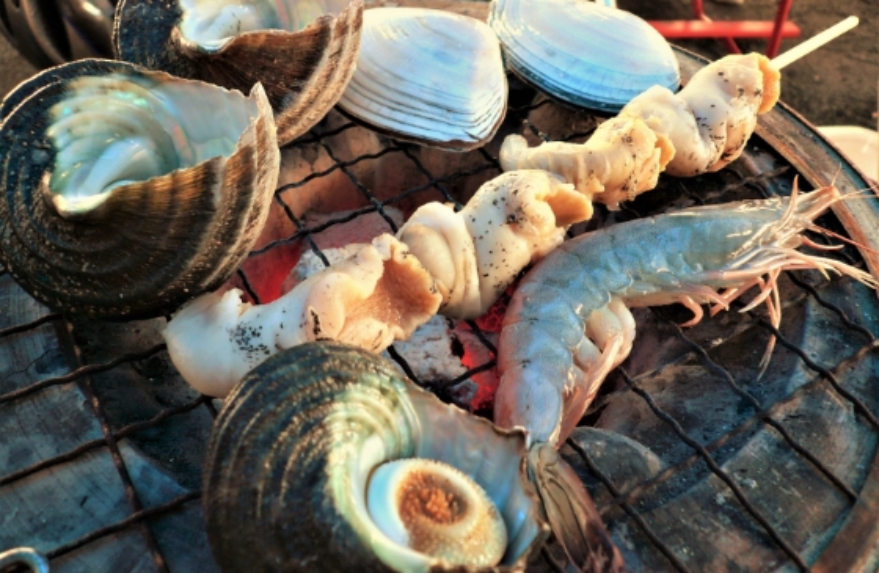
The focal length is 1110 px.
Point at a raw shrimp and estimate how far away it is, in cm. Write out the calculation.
Pixel: (633, 275)
Edge pixels: (501, 372), (834, 190)
Size in the image = sqrt((834 - 501)^2 + (372 - 190)^2) = 379 px
Real size ≈ 10.5 cm
Depth = focal length * real size / size in the image = 1110 * 10.5 / 379 = 30.8 cm
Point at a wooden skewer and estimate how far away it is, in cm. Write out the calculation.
Pixel: (815, 43)
Edge pixels: (773, 65), (857, 19)
Size in the image = sqrt((857 - 773)^2 + (65 - 19)^2) = 96 px
Real size ≈ 3.5 cm
Depth = focal length * real size / size in the image = 1110 * 3.5 / 96 = 40.5 cm
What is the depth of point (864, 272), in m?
0.311
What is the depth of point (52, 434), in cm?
25.7
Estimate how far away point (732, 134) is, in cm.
33.6
